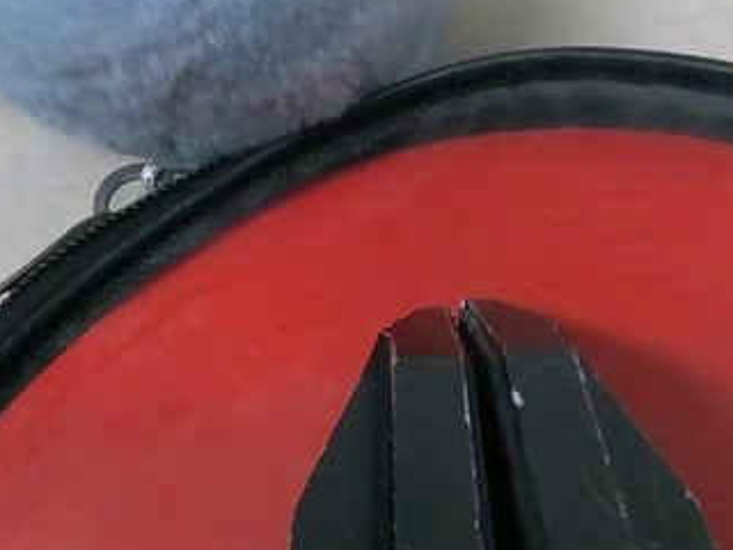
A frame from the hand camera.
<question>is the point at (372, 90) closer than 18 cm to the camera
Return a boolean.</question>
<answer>true</answer>
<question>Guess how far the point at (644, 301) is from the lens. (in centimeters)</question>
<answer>11</answer>
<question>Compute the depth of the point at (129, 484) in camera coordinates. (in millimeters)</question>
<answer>106</answer>
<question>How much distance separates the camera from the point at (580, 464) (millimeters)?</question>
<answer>69</answer>
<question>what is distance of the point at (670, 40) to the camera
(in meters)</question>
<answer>0.14</answer>
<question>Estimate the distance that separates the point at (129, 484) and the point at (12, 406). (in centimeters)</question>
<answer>2</answer>
